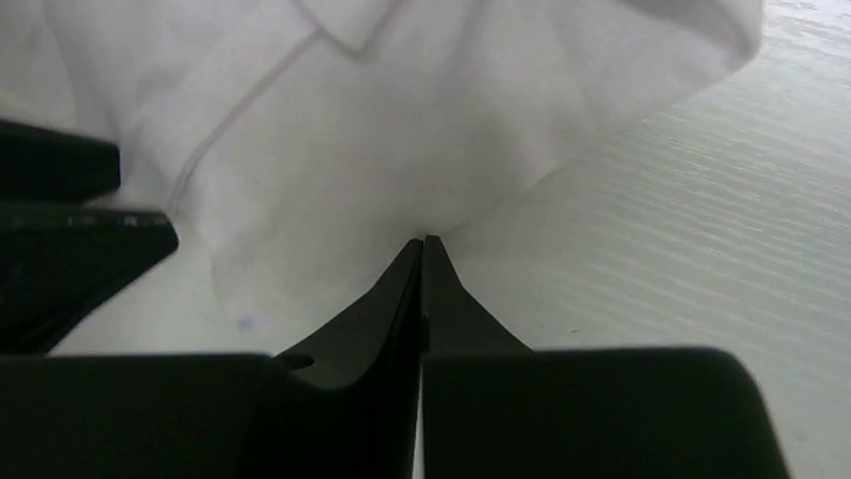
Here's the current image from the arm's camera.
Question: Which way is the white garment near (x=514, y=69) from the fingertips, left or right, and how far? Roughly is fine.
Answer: My estimate is 0.02 meters to the right.

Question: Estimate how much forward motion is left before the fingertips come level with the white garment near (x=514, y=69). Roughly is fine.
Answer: About 0.03 meters, forward only.

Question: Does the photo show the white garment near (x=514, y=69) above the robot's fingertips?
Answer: Yes.

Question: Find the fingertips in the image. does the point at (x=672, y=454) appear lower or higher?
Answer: In the image, the point at (x=672, y=454) appears lower than the fingertips.

